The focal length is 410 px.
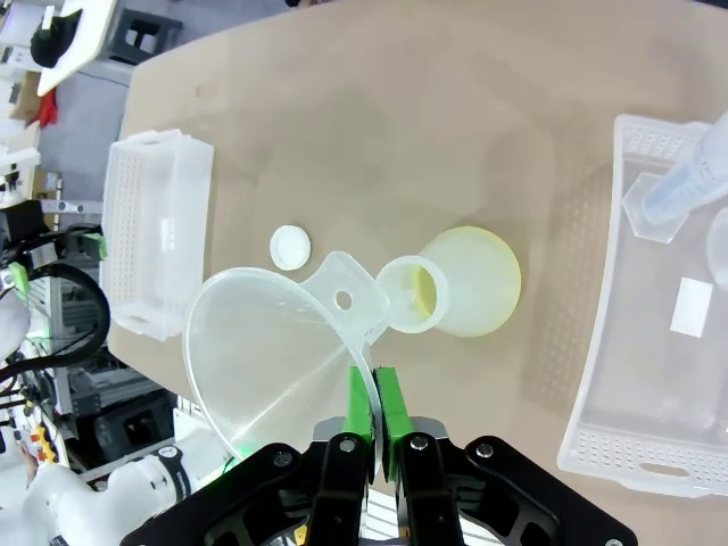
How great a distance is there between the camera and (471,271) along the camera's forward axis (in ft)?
0.940

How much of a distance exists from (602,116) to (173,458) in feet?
2.775

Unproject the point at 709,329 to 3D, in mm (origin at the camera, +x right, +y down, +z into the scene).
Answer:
(320, 46, 287)

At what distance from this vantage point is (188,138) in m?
0.493

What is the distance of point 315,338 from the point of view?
182 mm

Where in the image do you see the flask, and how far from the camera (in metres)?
[462, 283], 0.264 metres

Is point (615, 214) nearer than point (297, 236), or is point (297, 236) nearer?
point (615, 214)

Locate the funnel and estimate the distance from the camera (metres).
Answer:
(273,353), 0.183 metres

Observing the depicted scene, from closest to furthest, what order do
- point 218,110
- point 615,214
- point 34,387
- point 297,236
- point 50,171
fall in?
1. point 615,214
2. point 297,236
3. point 218,110
4. point 34,387
5. point 50,171

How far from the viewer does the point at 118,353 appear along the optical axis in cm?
71.9

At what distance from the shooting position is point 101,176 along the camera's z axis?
226.2 centimetres

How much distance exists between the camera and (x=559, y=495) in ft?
0.257

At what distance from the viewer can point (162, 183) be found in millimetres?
621

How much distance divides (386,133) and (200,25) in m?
1.943

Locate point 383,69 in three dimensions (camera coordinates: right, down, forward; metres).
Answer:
(0.019, -0.236, 0.421)

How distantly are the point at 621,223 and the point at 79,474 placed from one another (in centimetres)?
213.4

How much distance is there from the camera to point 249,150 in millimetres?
517

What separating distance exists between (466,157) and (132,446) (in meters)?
2.225

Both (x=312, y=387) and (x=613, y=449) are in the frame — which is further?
(x=613, y=449)
